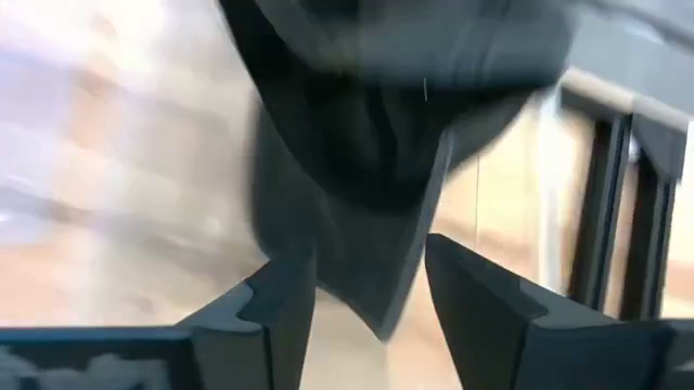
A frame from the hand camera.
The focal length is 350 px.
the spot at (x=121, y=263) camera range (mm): 265
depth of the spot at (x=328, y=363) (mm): 273
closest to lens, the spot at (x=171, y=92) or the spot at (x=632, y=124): spot at (x=171, y=92)
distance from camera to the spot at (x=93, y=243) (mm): 265
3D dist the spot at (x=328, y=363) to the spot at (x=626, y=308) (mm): 278
